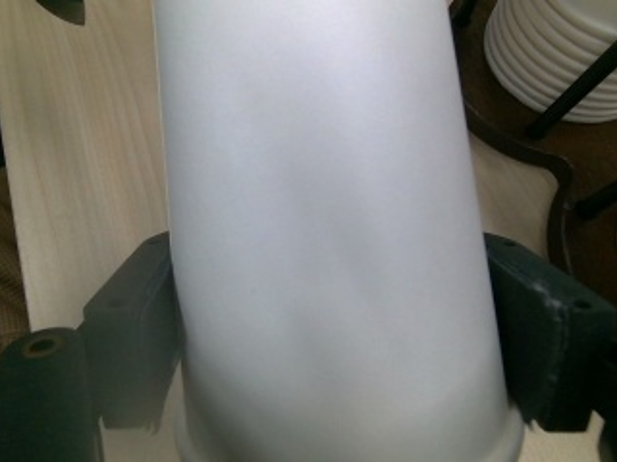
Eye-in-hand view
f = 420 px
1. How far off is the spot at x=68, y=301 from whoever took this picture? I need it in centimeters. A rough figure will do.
It's about 16 centimeters away.
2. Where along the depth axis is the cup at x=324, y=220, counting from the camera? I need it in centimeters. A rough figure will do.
Looks like 5 centimeters.
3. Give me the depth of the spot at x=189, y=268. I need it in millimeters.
Its depth is about 61 millimeters.
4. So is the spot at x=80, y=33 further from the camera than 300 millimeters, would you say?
No.
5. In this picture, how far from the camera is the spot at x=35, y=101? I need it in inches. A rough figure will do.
It's about 8 inches away.
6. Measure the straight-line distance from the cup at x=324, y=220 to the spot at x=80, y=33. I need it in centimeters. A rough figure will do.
Just about 22 centimeters.
